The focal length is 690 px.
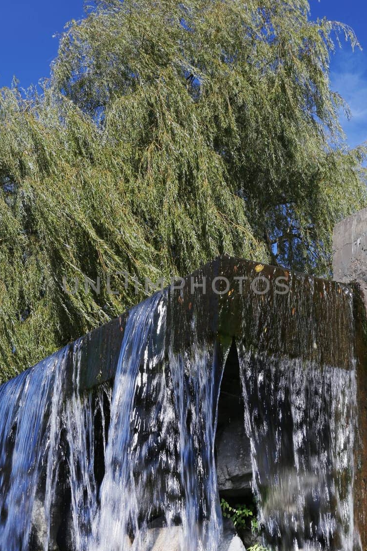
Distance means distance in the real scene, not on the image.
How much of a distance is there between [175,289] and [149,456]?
1.05 meters

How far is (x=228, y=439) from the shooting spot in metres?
3.68

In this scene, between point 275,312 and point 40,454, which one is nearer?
point 275,312

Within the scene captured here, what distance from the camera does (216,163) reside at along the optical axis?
27.6 feet

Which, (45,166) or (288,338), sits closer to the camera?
(288,338)

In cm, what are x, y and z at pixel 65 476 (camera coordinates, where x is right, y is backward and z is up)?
(-79, -464, -135)

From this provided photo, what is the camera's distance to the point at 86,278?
7.47 metres

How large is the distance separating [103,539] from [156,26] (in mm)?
7161

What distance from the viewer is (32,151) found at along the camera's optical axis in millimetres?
8359

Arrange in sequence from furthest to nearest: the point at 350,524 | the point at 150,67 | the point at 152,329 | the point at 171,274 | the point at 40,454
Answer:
the point at 150,67 > the point at 171,274 > the point at 40,454 > the point at 152,329 > the point at 350,524

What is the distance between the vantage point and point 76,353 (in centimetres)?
450

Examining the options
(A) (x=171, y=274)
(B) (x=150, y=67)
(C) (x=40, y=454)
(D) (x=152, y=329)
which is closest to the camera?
(D) (x=152, y=329)

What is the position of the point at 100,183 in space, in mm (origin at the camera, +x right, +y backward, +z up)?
(-936, -7863, 1035)

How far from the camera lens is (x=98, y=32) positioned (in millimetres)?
9435

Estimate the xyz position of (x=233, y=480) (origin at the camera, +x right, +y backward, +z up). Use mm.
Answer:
(261, -3639, -1073)

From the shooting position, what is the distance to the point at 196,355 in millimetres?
3257

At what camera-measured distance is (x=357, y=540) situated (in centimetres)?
287

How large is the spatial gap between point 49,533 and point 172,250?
4.05 m

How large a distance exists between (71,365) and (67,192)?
3.62m

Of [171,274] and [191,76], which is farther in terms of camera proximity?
[191,76]

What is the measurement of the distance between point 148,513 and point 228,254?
165 inches

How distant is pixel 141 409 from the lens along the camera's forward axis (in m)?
3.81

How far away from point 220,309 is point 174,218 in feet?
16.0
